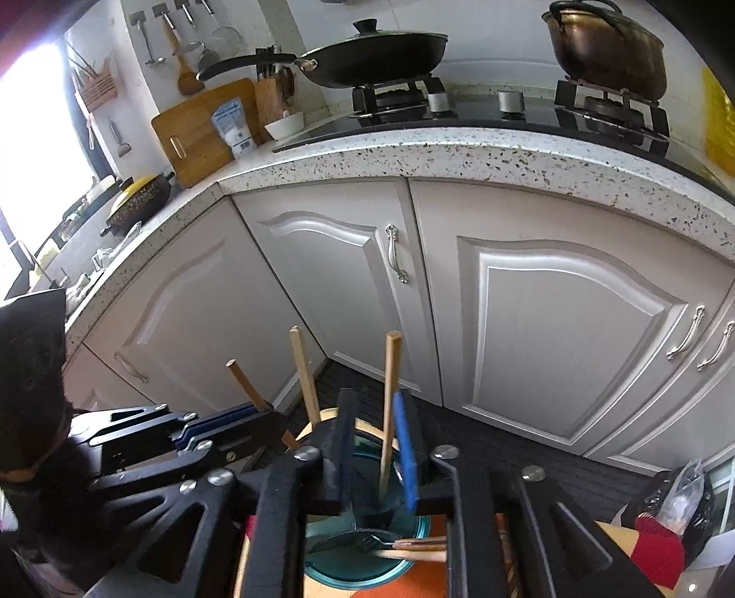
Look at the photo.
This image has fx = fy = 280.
Input: If I'm looking through this camera, how far away is pixel x=564, y=129? Use a full sentence.
Output: From the lens, pixel x=564, y=129 is about 20.0 cm away.
Input: If I'm looking through this camera, how far away is pixel x=347, y=277? Use a full sentence.
Output: From the lens, pixel x=347, y=277 is about 54.3 cm away.
Input: If I'm looking through this camera, how far away is pixel x=511, y=446? Use a full sentence.
Output: From the lens, pixel x=511, y=446 is about 65.7 cm away.
